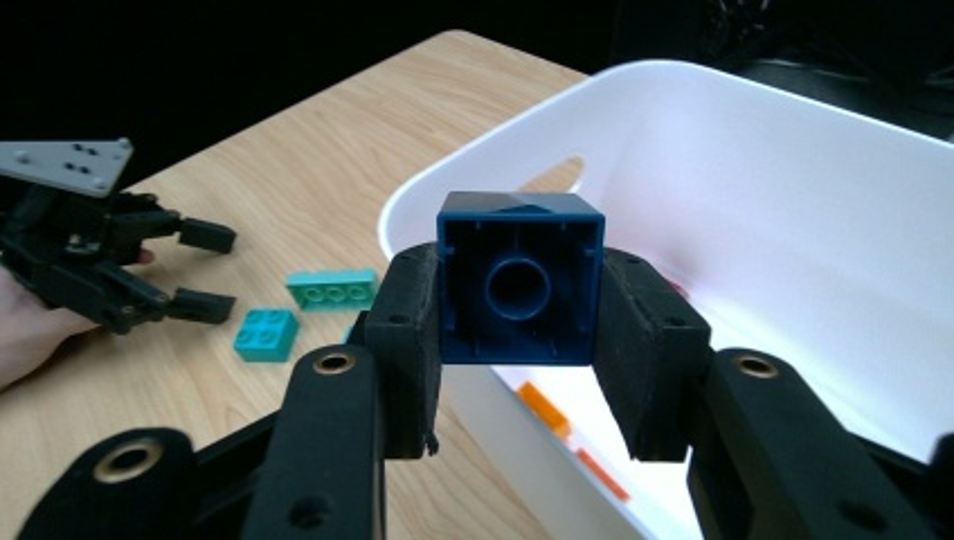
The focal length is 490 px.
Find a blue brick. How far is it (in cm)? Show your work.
Position in the image: (266, 334)
Endpoints: (237, 335), (295, 335)
Size in the image = 295 − 237 = 58 px
Real size ≈ 3.7 cm
Depth = focal length × real size / size in the image = 490 × 3.7 / 58 = 31.3 cm
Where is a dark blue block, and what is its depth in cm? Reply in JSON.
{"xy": [518, 239], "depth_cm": 10.6}
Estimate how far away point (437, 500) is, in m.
0.259
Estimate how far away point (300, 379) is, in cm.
6.7
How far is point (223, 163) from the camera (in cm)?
50.8
